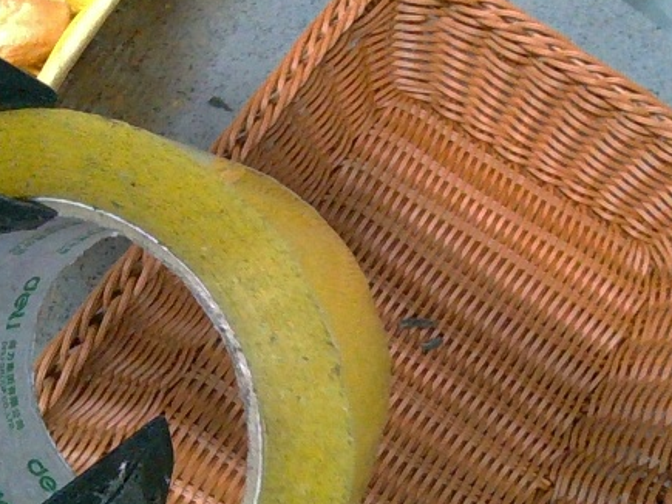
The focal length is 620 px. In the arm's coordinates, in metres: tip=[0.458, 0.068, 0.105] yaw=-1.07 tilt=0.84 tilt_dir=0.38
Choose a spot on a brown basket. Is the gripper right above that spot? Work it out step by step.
Brown basket: at (606, 266)
Where the gripper would land: (397, 441)
Error right in the picture ≈ 0.143 m
Error up in the picture ≈ 0.104 m
Picture right, in the arm's axes = (cos(yaw), sin(yaw)) = (cos(-1.07), sin(-1.07)) = (0.480, -0.877)
Picture up, in the arm's axes = (-sin(yaw), cos(yaw)) = (0.877, 0.480)
Move = error right · picture right + error up · picture up = 0.143 · (0.480, -0.877) + 0.104 · (0.877, 0.480) = (0.160, -0.075) m
New position = tip + move = (0.458, 0.068) + (0.160, -0.075) = (0.618, -0.007) m
Length of the move = √(0.160² + (-0.075)²) = 0.177 m
Lined up (within 0.02 m)? 0.177 ≥ 0.02, so no
